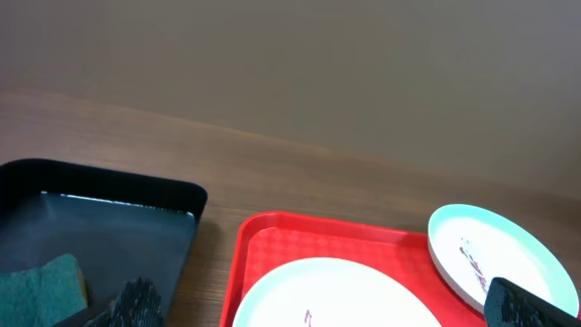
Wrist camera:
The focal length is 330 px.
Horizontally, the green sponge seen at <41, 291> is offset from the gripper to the left.
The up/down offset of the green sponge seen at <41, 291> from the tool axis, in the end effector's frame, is 0.095 m down.
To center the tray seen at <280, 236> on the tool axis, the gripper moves 0.049 m left and 0.152 m down.
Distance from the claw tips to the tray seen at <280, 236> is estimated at 0.288 m.
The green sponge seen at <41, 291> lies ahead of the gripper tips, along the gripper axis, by 0.096 m.
